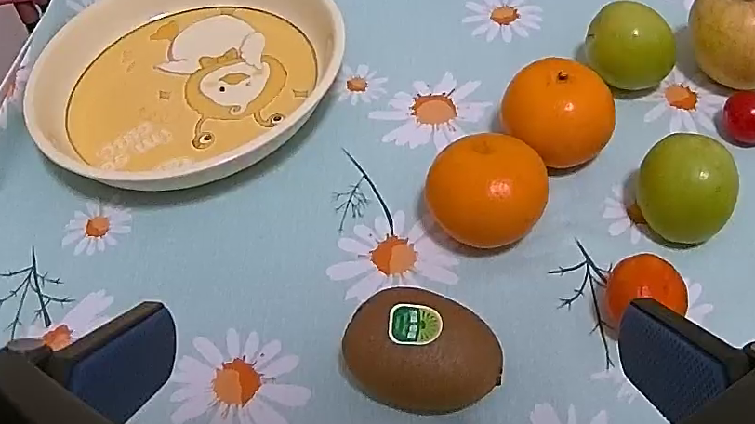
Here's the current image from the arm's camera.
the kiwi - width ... 67 mm.
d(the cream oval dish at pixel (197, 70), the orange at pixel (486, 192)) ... 219 mm.
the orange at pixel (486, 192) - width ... 56 mm.
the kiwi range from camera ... 264 mm.
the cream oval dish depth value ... 433 mm.
